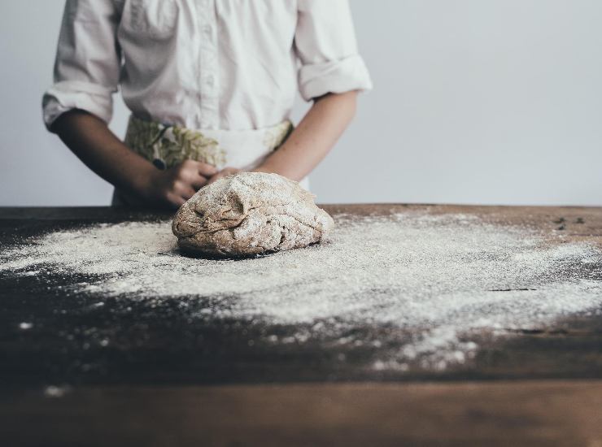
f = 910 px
how long is the thing, the ball of bread dough located at (250, 216)
Answer in feet. -> 0.8
How far away from the viewer does the ball of bread dough located at (250, 216) sit (feet)? -> 4.4
